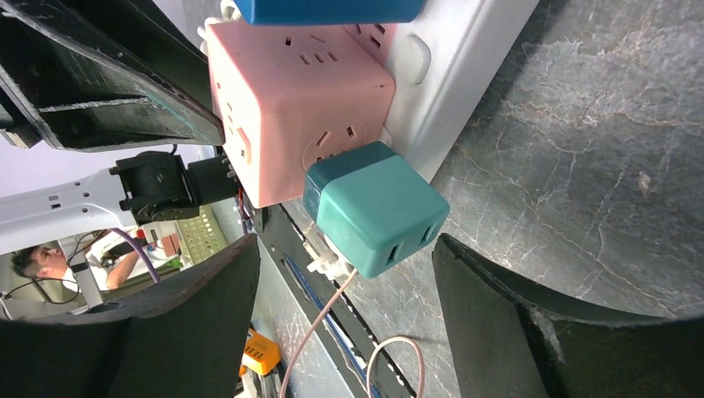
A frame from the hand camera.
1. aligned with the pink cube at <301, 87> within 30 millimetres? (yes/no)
No
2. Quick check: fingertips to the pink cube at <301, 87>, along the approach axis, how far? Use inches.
1.1 inches from the fingertips.
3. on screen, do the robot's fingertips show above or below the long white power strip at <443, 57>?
The robot's fingertips appear below the long white power strip at <443, 57> in the image.
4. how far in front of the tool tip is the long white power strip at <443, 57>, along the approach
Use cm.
Roughly 3.4 centimetres.
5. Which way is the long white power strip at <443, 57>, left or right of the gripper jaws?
I'd say right.
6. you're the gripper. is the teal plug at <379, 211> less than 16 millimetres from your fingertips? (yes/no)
No
